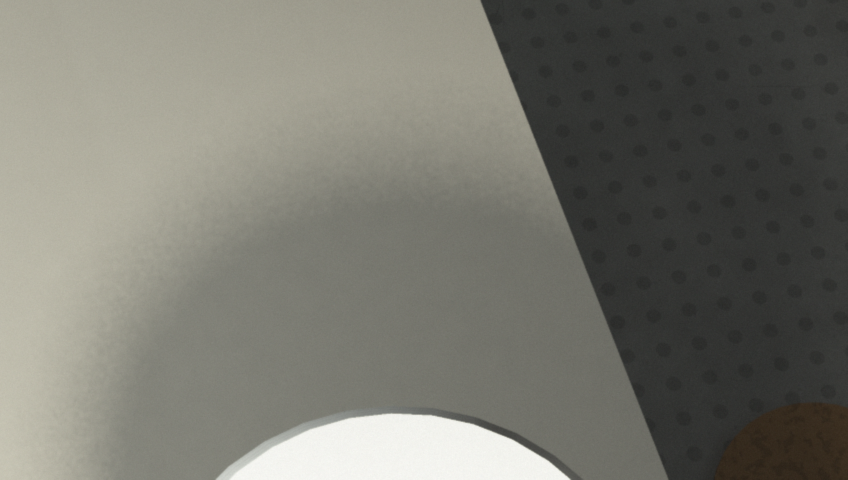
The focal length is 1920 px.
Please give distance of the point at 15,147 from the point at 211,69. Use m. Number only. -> 0.04
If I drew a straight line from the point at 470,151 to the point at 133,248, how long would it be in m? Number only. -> 0.07
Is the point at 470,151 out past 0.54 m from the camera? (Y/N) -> N
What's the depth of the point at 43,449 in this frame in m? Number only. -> 0.37
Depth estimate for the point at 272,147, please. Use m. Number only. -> 0.40
